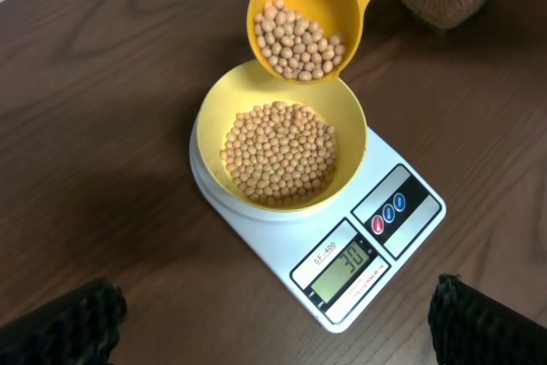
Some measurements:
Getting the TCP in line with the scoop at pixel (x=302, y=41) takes 0.5 inches right and 2.4 inches up.
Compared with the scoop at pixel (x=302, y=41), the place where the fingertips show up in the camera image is lower.
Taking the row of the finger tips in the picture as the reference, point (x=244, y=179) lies above it.
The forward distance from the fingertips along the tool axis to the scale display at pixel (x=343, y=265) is 5.5 inches.
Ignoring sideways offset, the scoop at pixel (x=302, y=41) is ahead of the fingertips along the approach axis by 5.8 inches.
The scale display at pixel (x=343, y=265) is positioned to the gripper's right.
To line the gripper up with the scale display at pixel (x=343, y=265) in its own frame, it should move 2.0 inches right and 4.1 inches down.
